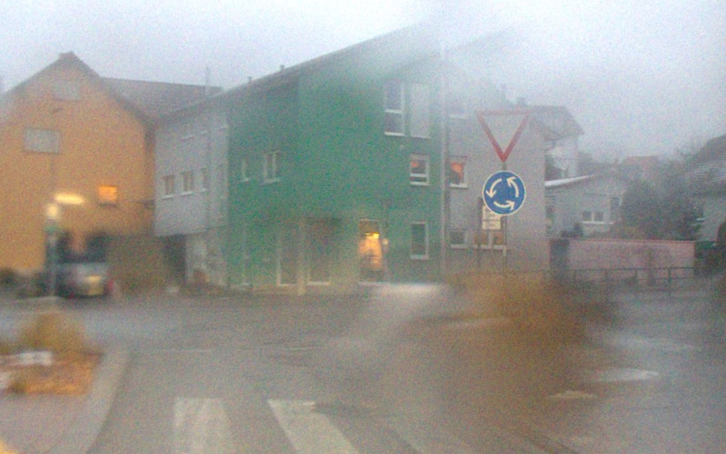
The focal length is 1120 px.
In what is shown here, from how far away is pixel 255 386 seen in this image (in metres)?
13.6

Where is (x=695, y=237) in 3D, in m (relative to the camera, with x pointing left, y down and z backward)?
(-16.91, 0.52, -58.88)

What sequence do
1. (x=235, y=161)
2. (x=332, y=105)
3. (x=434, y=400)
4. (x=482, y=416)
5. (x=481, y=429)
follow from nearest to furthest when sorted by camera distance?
(x=481, y=429), (x=482, y=416), (x=434, y=400), (x=332, y=105), (x=235, y=161)

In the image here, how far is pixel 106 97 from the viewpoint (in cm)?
5911

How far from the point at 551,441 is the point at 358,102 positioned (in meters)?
35.6

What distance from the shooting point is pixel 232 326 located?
2573cm

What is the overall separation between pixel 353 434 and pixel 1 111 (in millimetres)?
50551

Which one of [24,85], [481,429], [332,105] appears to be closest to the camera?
[481,429]

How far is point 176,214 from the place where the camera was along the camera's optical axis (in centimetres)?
5368

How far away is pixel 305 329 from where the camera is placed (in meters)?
24.3

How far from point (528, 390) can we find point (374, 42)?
33.7 metres

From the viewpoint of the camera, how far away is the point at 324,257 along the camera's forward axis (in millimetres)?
44605

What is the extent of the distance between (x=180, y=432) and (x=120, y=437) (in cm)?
72

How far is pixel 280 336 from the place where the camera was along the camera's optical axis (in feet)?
72.4

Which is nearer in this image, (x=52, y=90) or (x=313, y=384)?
(x=313, y=384)

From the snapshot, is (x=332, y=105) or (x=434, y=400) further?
(x=332, y=105)

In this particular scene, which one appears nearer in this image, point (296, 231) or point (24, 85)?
point (296, 231)

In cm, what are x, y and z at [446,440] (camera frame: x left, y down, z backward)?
(-71, 173, -961)

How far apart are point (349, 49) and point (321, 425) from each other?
35067 millimetres

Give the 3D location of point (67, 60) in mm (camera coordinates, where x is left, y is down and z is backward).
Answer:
(15395, -8273, -57900)

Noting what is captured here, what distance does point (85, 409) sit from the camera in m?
10.9

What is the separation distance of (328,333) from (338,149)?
21.2 meters

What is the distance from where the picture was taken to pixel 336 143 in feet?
145
